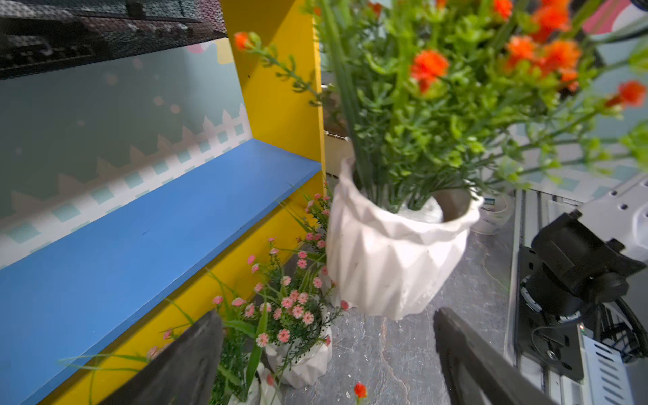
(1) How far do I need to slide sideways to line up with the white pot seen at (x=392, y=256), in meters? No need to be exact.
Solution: right by 0.03
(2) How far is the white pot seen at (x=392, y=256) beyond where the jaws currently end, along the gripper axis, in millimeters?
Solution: 29
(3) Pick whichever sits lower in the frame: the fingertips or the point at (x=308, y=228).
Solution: the fingertips
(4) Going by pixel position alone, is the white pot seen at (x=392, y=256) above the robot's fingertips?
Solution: yes
